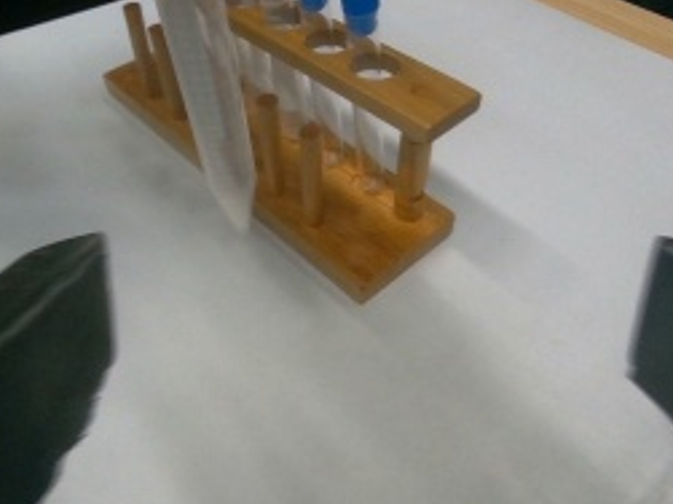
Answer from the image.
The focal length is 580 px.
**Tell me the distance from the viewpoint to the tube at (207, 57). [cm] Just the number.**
14.6

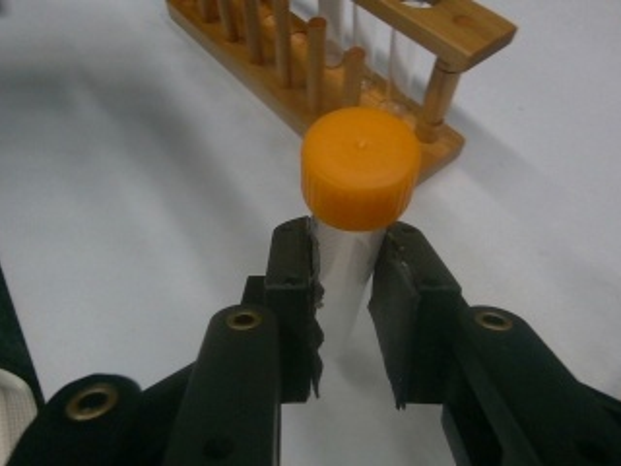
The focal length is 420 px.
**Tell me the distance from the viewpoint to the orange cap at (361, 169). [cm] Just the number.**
5.7

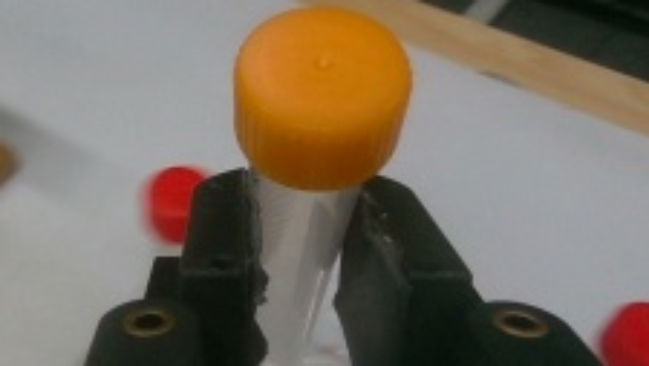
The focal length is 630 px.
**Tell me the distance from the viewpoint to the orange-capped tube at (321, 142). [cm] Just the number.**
5.8

